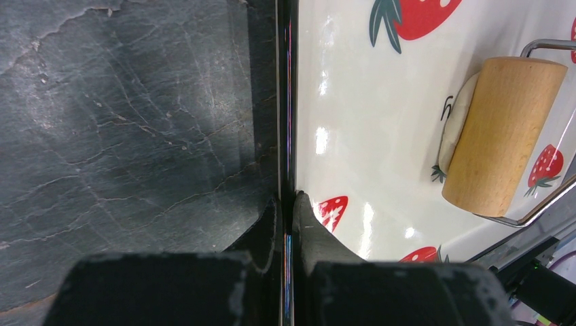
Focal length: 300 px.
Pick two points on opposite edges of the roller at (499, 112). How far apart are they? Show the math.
Actual size: about 12.5 cm
Opposite edges: (459, 207), (528, 45)
Apparent size = sqrt((528 - 459)^2 + (207 - 45)^2) = 176 px
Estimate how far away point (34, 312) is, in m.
0.115
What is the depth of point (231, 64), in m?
0.115
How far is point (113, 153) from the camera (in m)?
0.106
